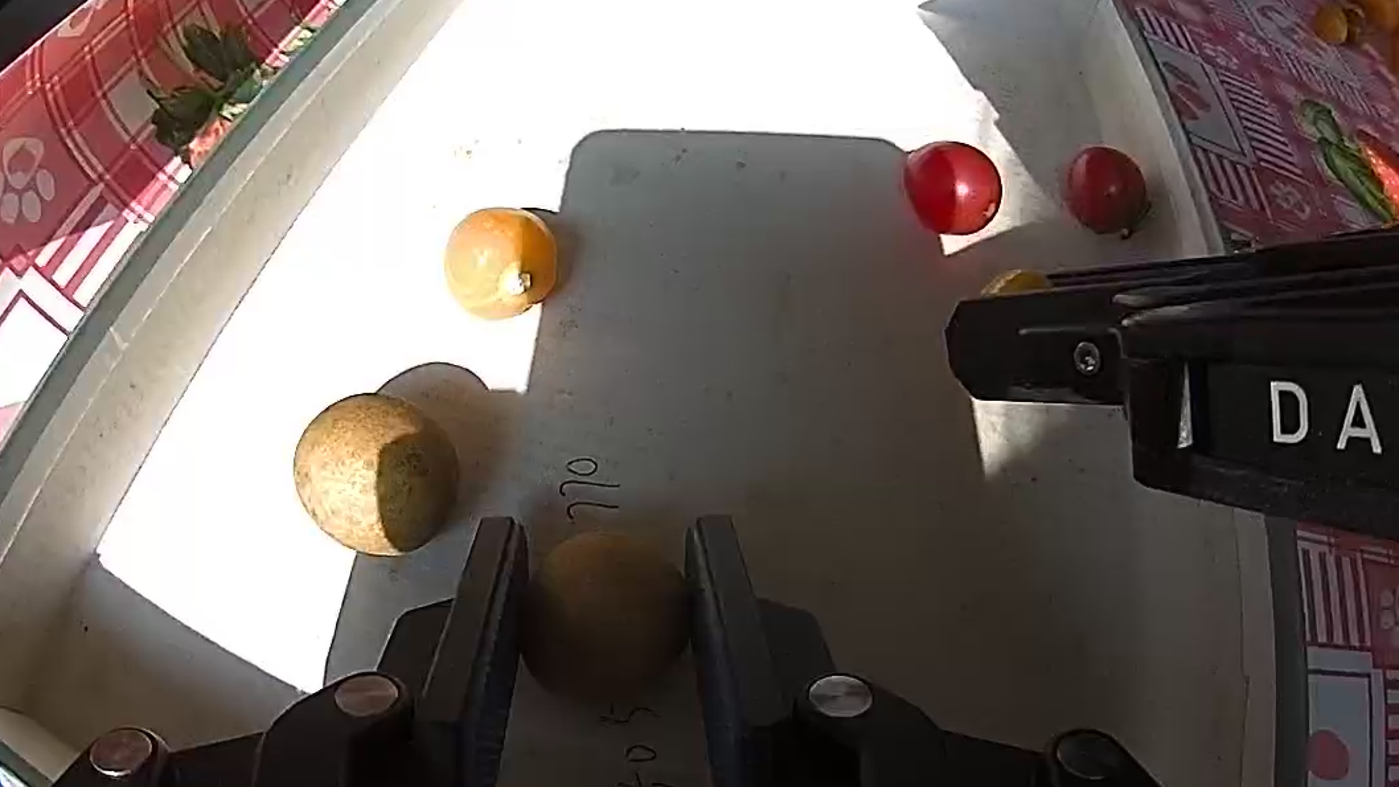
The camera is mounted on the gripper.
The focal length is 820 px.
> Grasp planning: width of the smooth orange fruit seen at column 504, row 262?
~2.2 centimetres
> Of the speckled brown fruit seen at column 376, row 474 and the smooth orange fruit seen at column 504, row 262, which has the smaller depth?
The speckled brown fruit
